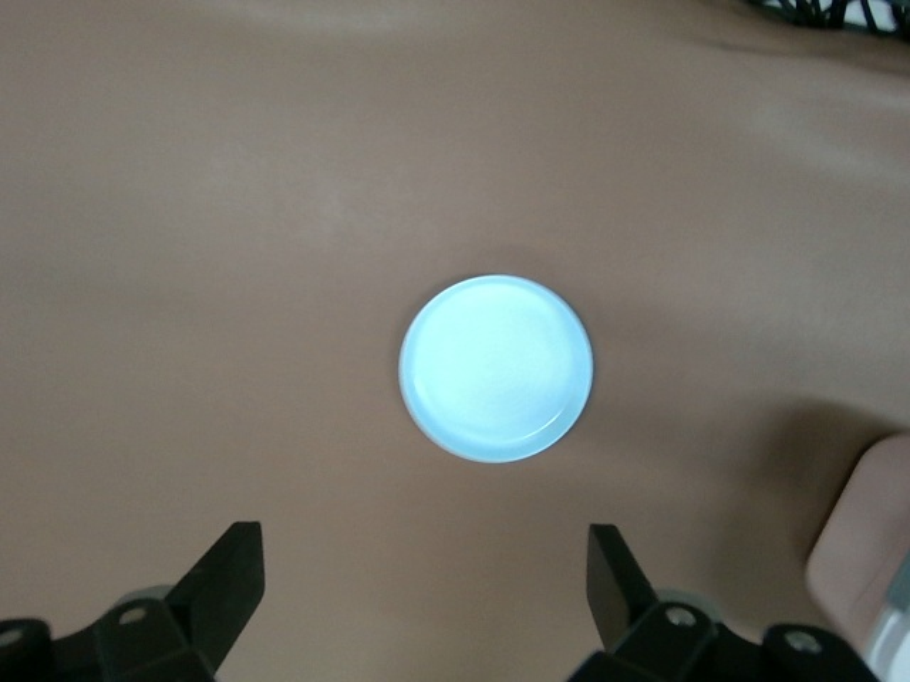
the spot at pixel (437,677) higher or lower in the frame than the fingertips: lower
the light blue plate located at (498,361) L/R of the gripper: right
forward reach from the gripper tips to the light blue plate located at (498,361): 39 centimeters
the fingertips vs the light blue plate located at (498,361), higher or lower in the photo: lower
